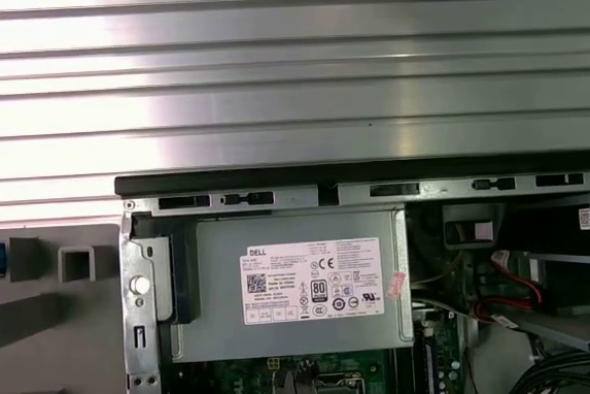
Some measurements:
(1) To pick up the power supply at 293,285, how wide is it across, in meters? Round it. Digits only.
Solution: 0.08
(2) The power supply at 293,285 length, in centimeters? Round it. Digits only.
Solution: 11
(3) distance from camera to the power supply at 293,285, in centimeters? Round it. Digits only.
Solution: 22
